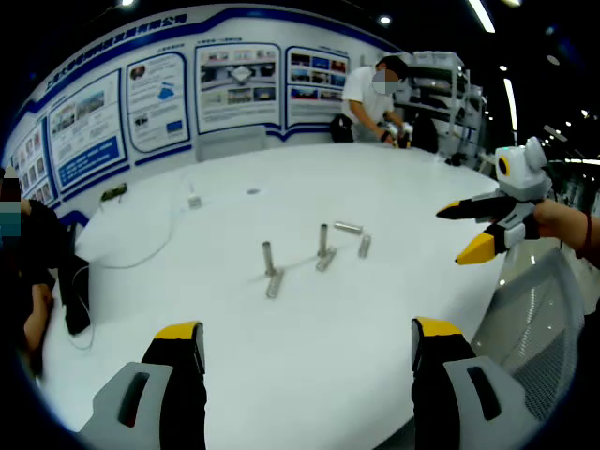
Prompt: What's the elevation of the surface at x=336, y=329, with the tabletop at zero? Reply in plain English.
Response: Measured up from the tabletop, the surface at x=336, y=329 is at 0.000 m.

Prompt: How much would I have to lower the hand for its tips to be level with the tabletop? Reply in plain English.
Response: The fingertips are 0.110 m off the tabletop.

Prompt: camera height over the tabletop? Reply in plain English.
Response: The camera is 0.223 m above the tabletop.

